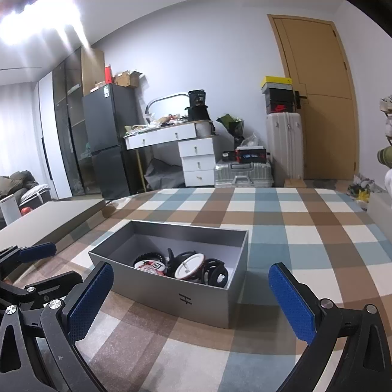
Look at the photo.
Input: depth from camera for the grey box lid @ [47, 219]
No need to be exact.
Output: 0.4 m
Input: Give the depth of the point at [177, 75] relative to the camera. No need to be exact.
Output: 1.9 m
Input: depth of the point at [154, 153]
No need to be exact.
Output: 2.3 m
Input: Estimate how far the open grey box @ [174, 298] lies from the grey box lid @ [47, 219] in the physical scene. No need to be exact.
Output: 0.5 m
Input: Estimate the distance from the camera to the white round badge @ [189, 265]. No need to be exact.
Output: 0.2 m
